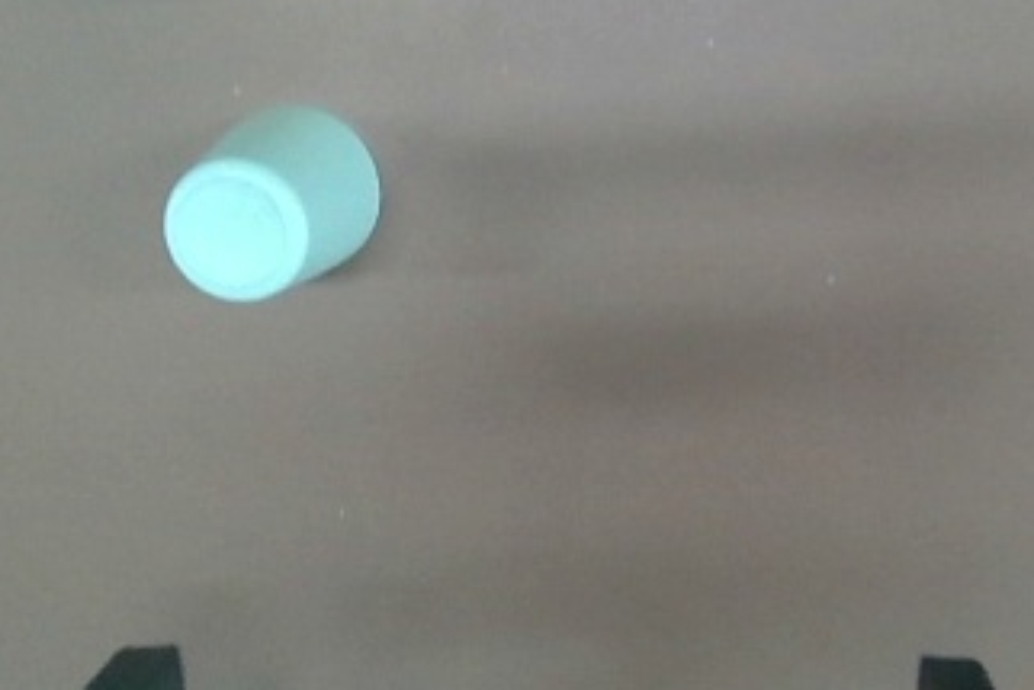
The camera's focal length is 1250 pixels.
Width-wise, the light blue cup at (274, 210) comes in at 6.8 centimetres.
